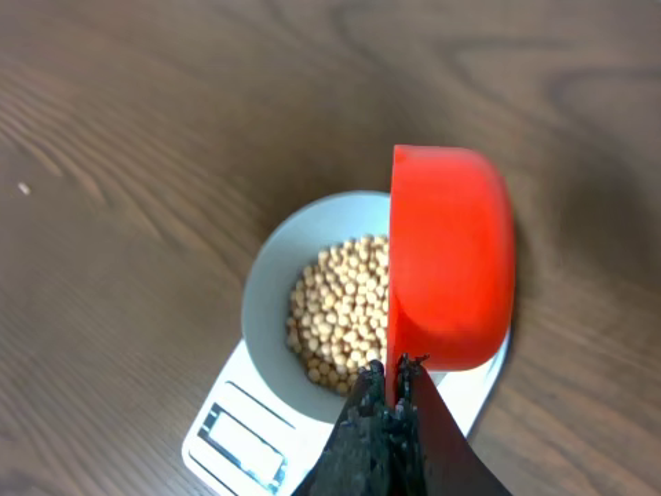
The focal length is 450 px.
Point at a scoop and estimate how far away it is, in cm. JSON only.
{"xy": [453, 243], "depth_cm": 9.4}
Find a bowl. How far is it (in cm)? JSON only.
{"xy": [346, 215], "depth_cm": 25.5}
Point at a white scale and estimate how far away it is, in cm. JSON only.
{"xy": [254, 442], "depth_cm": 27.7}
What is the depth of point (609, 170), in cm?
30.5
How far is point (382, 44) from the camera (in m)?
0.380
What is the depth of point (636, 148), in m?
0.307
